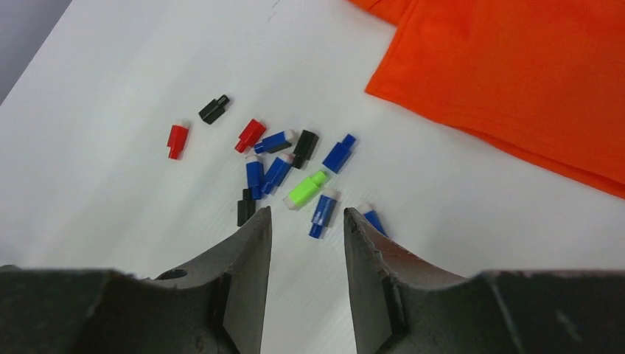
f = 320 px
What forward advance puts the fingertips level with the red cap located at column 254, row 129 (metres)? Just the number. 0.138
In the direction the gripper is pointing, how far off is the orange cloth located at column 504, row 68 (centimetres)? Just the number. 11.5
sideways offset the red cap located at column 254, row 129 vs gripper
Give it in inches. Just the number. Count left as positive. 2.0
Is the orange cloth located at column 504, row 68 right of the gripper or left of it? right
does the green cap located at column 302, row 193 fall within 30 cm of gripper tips Yes.
